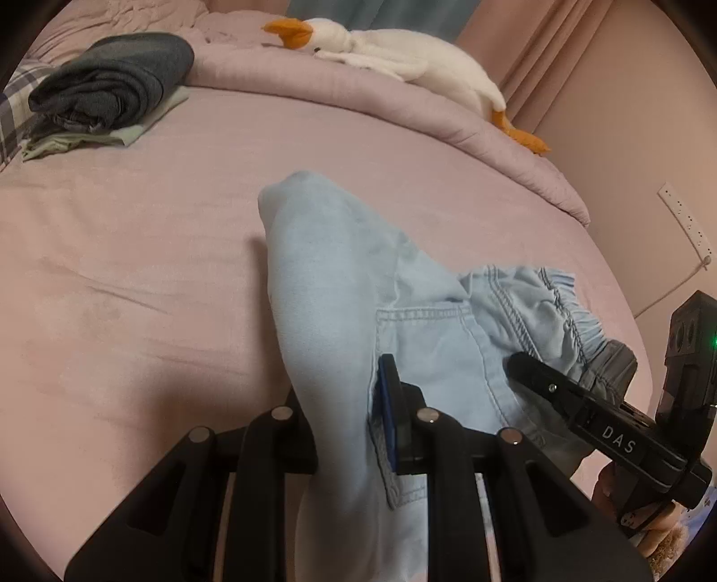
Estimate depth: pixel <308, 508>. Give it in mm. 76
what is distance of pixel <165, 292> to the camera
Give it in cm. 14.1
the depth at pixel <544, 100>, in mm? 988
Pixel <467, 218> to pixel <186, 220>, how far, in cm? 31.6
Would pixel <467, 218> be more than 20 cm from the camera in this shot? Yes.
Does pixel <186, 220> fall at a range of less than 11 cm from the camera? No.
